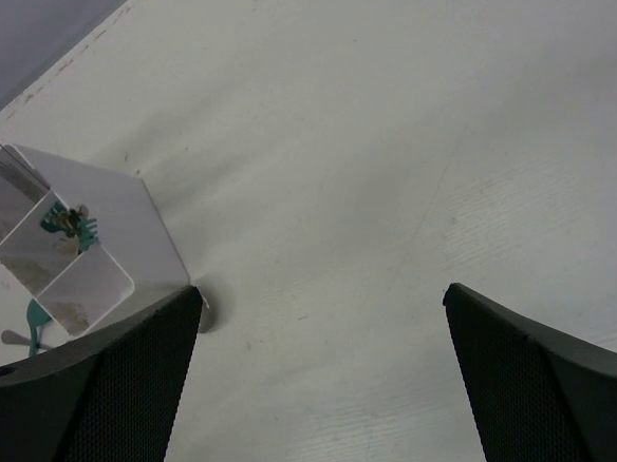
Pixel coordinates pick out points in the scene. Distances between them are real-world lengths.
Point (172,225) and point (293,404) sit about 0.219 metres from each other.
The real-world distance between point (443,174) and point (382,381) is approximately 0.173 metres.
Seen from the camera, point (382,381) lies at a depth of 0.331 metres.
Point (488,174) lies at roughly 0.309 metres from the camera.
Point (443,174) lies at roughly 0.324 metres from the camera.
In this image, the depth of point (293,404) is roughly 0.365 metres.
